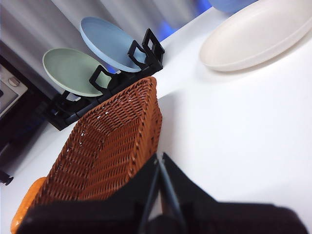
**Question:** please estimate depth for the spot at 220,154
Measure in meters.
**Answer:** Roughly 0.262 meters.

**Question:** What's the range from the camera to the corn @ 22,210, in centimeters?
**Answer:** 35.9 centimeters from the camera.

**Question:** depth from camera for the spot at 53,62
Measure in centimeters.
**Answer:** I'd estimate 62.8 centimeters.

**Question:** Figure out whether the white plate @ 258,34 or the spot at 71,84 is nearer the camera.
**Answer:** I'd say the white plate @ 258,34.

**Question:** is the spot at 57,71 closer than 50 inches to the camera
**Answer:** yes

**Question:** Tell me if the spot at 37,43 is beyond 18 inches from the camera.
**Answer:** yes

